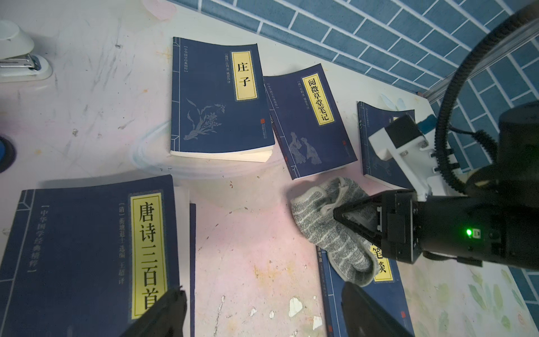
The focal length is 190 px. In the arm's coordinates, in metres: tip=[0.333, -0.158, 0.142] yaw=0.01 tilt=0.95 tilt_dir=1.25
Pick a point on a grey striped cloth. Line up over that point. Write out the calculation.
Grey striped cloth: at (335, 242)
Spot straight below the gripper: (214, 278)
Offset right in the image ≈ 0.146 m
Offset up in the image ≈ 0.038 m
Image right, in the arm's axes = (cos(yaw), sin(yaw)) = (cos(0.01), sin(0.01)) = (1.000, 0.010)
Image up, in the arm's axes = (-sin(yaw), cos(yaw)) = (-0.010, 1.000)
Move = offset right × image right + offset up × image up = 0.146 × (1.000, 0.010) + 0.038 × (-0.010, 1.000) = (0.146, 0.039) m
New position = tip + move = (0.333, -0.158) + (0.146, 0.039) = (0.479, -0.119) m
Distance to move = √(0.146² + 0.039²) = 0.151 m
Lined up before moving (within 0.02 m)? 0.151 ≥ 0.02, so no
